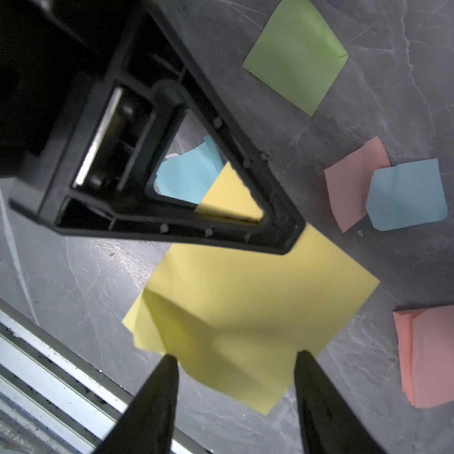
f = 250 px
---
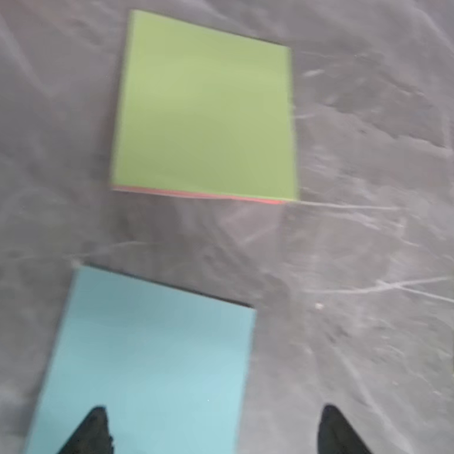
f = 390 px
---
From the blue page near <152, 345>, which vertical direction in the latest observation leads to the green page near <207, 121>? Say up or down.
Up.

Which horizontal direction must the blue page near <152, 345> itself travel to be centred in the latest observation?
Right.

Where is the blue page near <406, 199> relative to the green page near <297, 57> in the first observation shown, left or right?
Right.

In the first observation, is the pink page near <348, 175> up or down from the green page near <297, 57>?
Down.

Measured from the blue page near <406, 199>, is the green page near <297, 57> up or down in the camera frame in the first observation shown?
Up.

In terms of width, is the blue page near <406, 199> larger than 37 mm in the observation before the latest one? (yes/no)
Yes.

